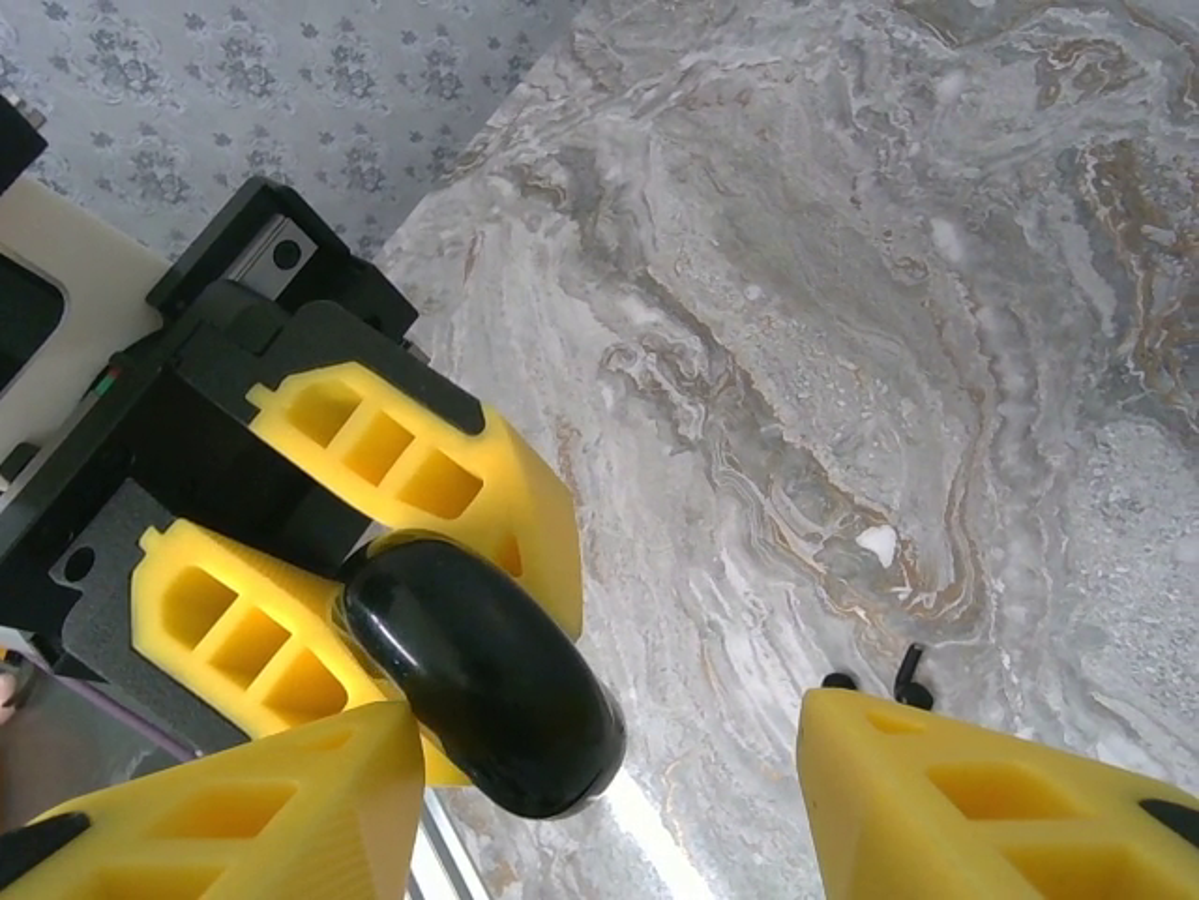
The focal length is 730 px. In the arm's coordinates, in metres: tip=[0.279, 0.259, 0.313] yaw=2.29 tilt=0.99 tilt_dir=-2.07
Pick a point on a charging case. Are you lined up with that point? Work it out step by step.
Charging case: pixel (484, 677)
Going straight down, the gripper lands at: (624, 730)
Offset right in the picture ≈ -0.014 m
Offset up in the picture ≈ 0.007 m
Picture right, in the arm's axes = (cos(yaw), sin(yaw)) = (cos(2.29), sin(2.29)) = (-0.659, 0.752)
Picture up, in the arm's axes = (-sin(yaw), cos(yaw)) = (-0.752, -0.659)
Move = offset right × picture right + offset up × picture up = -0.014 × (-0.659, 0.752) + 0.007 × (-0.752, -0.659) = (0.004, -0.015) m
Target = tip + move = (0.279, 0.259) + (0.004, -0.015) = (0.283, 0.244) m
Length of the move = √(0.004² + (-0.015)²) = 0.016 m
Lined up (within 0.02 m)? 0.016 < 0.02, so yes
